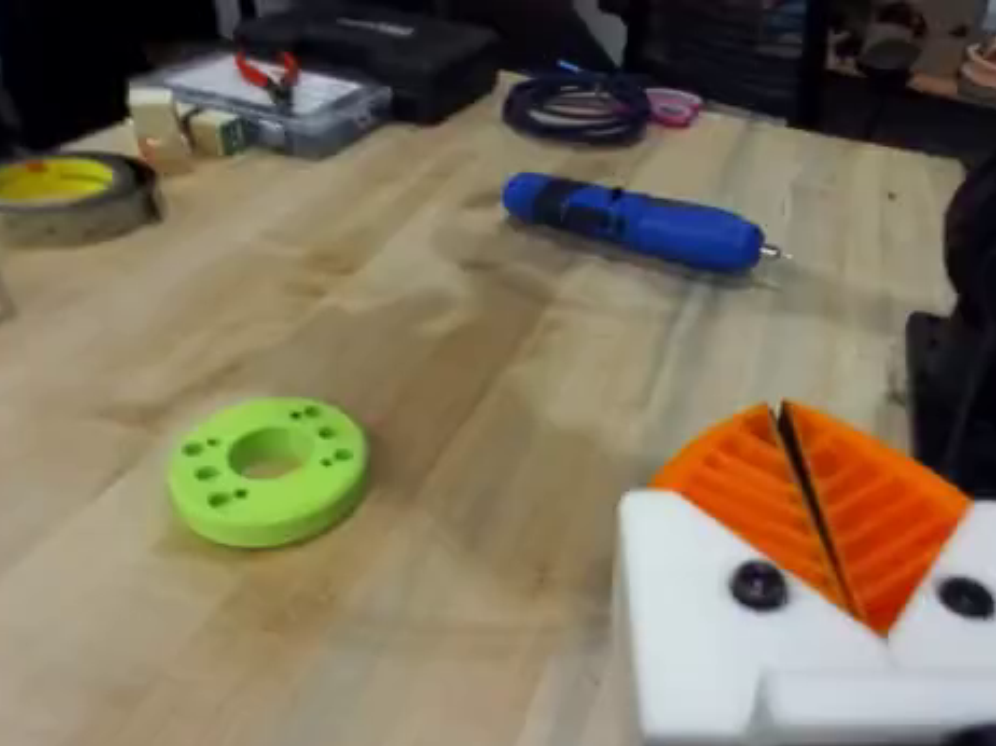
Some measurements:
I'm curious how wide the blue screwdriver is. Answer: 41mm.
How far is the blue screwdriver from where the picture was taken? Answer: 574mm.
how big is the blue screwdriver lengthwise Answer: 221mm.
